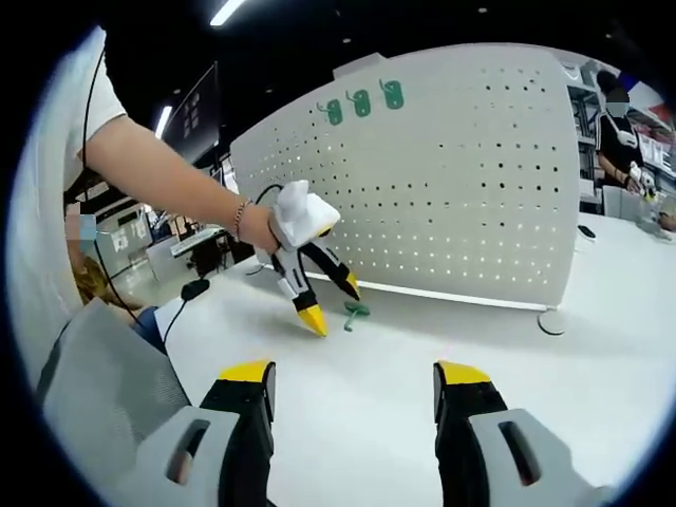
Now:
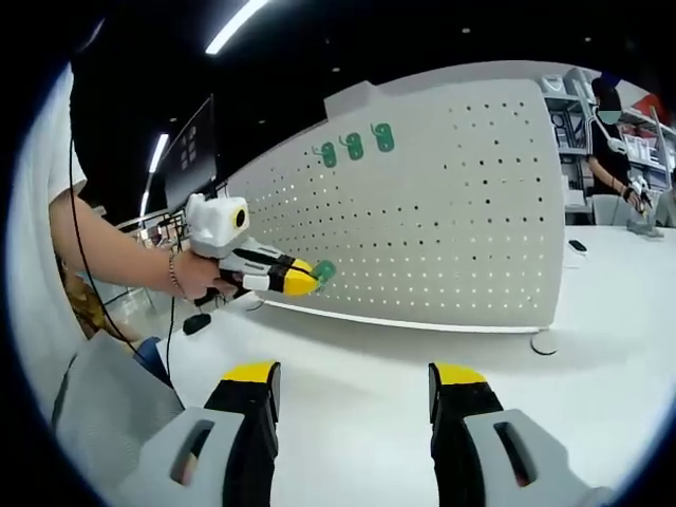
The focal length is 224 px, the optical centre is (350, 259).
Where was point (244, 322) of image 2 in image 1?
[243, 287]
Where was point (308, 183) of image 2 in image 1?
[313, 141]
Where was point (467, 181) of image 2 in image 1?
[479, 143]
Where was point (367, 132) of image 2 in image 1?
[375, 89]
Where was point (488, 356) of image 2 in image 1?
[494, 330]
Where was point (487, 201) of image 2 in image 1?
[500, 165]
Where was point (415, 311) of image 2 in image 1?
[419, 277]
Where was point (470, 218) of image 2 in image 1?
[481, 181]
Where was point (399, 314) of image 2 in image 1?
[402, 279]
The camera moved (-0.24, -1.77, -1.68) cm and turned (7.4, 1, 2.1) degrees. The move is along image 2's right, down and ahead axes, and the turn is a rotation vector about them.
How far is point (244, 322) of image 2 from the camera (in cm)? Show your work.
Same point in image 1: (243, 287)
Lens distortion: too large to triangulate
Estimated depth ~ 51.5 cm
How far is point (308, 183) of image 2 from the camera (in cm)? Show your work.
Same point in image 1: (313, 141)
Lens distortion: too large to triangulate
Estimated depth ~ 39.1 cm
